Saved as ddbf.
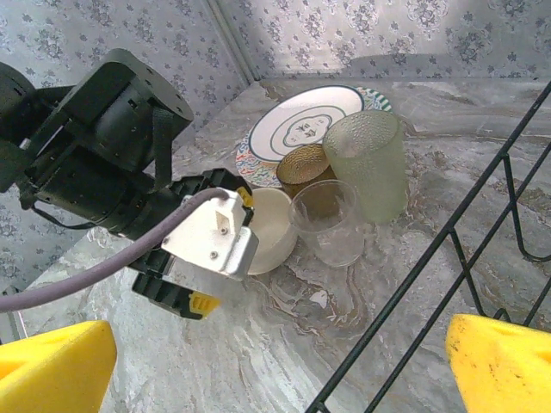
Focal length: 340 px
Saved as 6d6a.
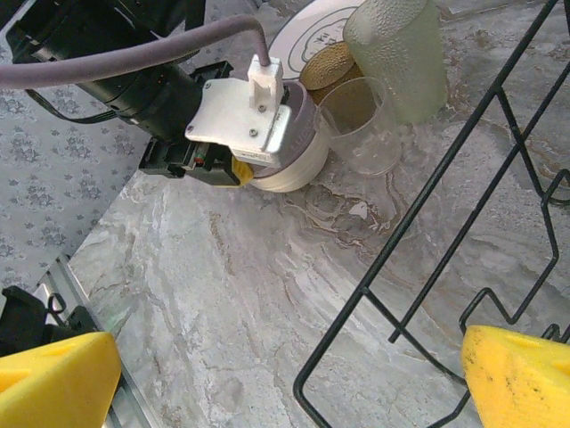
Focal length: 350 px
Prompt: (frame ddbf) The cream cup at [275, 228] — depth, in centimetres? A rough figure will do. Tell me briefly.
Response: Roughly 46cm.

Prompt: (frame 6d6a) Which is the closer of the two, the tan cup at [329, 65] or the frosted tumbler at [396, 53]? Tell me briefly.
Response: The frosted tumbler.

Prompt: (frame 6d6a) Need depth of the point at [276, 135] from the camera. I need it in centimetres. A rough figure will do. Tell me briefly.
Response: Roughly 25cm from the viewpoint.

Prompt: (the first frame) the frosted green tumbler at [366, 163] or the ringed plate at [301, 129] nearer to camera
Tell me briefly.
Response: Closer: the frosted green tumbler

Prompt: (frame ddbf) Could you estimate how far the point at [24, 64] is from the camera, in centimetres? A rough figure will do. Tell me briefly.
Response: I'd estimate 59cm.

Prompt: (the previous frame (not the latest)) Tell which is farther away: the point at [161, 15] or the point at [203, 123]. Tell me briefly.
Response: The farther one is the point at [203, 123].

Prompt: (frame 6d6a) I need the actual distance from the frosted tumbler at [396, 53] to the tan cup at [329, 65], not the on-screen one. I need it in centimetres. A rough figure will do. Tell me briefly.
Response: Around 10cm.

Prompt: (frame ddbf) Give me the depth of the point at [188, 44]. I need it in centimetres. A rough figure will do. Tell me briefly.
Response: Somewhere near 78cm.

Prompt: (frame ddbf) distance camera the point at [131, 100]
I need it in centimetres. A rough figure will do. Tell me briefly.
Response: Its depth is about 22cm.

